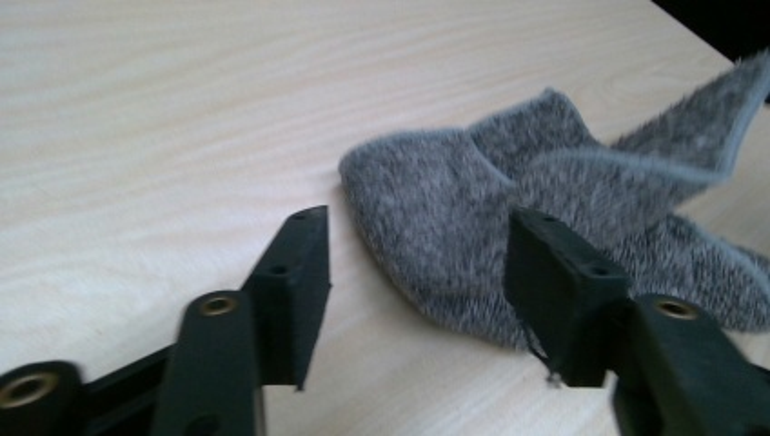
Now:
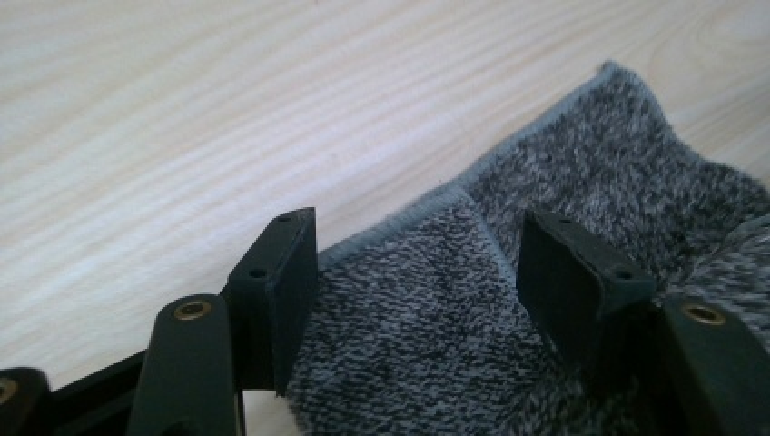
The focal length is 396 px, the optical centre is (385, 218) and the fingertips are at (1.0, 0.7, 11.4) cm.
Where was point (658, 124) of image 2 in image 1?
[580, 126]
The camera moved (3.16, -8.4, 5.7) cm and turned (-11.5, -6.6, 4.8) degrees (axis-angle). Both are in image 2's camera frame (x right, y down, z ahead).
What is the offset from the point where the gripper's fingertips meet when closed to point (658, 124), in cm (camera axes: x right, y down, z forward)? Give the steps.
In image 1: (580, 126)
Lens distortion: small
Corrected for the turn = (580, 126) rotated by (11.5, 6.6, -4.8) degrees = (646, 6)
Parallax in y = 6 - 124 = -118 px
Pixels from centre = 6 - 218 = -212 px
Depth = (focal length * move down - pixels from centre * move ahead) / parallax = (396 * (-8.4) - (-212) * 5.7) / (-118) = (-3326.4 - (-1208.4)) / (-118) = -2118 / (-118) = 17.9 cm
Right of the camera ~ 12.5 cm
Down from the camera ~ -4.3 cm
From the fingertips = (right, down, depth) - fingertips = (12.5, -4.3, 17.9) - (1.0, 0.7, 11.4) = (11.5, -5.0, 6.5) cm
Between the fingers? no
